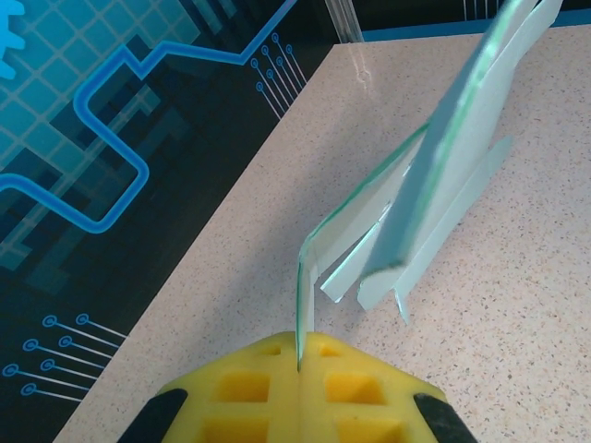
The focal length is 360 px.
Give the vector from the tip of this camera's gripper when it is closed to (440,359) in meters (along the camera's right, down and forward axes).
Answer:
(0.152, 0.112, 0.285)

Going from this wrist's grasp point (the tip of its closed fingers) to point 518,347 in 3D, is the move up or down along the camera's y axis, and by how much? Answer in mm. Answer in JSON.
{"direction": "down", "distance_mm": 91}

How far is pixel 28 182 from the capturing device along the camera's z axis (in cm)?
44.8

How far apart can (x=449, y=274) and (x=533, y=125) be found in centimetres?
24.8

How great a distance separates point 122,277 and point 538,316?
1.839 ft

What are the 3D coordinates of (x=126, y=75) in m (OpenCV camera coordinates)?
(-0.240, -0.207, 0.507)

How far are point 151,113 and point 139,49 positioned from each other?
90 millimetres

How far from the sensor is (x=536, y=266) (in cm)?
38.7

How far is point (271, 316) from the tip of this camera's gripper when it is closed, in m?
0.417

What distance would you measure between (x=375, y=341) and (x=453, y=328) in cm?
8.8

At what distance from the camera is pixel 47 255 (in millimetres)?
482

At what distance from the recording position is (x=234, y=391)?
0.236 feet

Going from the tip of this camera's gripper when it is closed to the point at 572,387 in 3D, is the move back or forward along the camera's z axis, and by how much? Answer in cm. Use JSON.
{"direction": "forward", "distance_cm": 22.6}

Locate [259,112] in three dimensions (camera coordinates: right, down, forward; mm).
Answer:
(-71, -212, 701)

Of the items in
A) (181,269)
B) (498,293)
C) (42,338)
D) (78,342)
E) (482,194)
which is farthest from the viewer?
(181,269)

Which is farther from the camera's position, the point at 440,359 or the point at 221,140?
the point at 221,140

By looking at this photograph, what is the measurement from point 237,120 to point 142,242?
27.6 cm

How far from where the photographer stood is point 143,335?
0.580 meters

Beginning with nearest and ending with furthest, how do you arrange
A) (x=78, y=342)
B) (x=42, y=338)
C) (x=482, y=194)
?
(x=482, y=194) → (x=42, y=338) → (x=78, y=342)

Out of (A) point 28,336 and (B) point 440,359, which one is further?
(A) point 28,336

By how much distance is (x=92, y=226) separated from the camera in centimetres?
51.7

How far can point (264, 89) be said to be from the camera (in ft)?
2.290

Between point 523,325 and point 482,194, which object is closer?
point 523,325

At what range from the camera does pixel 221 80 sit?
2.045 ft

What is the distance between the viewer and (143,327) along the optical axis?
590 mm

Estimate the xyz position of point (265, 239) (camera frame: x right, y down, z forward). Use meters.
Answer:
(-0.048, 0.030, 0.581)
